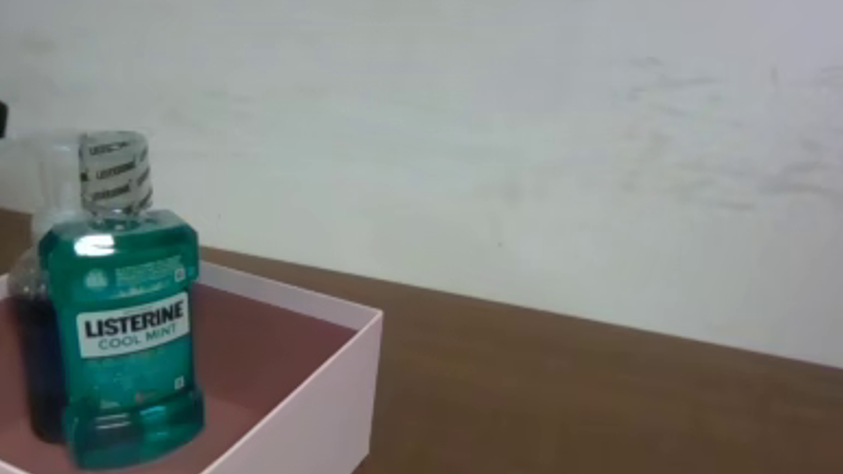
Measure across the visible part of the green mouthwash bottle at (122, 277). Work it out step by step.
Actual span ≈ 16.9 cm
Opposite edges: (103, 133), (147, 460)
Apparent span = √((147 - 103)² + (460 - 133)²) = 330 px
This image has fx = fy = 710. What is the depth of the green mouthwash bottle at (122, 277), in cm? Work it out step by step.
Depth = focal length × actual span / apparent span = 710 × 16.9 / 330 = 36.4 cm
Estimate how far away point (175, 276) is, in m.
0.352
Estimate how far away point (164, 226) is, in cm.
34.8
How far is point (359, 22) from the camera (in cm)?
56.3
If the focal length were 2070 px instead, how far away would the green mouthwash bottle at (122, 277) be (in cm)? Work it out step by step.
Depth = focal length × actual span / apparent span = 2070 × 16.9 / 330 = 106.0 cm
